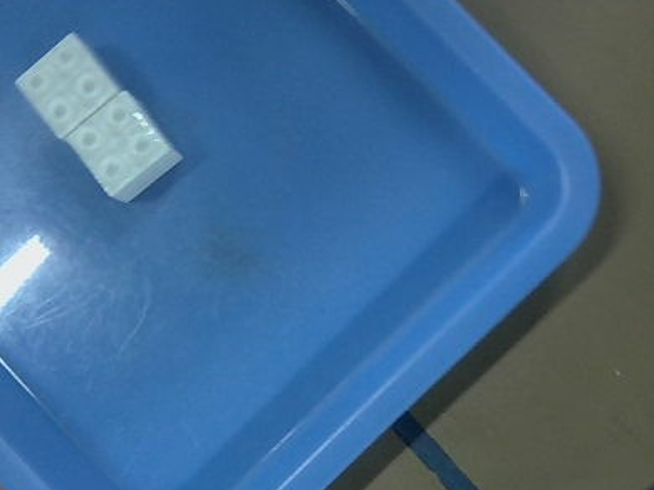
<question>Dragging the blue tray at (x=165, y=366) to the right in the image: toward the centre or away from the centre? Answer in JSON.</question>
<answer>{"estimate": "toward the centre"}</answer>
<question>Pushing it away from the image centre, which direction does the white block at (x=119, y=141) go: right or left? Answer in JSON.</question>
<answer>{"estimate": "left"}</answer>
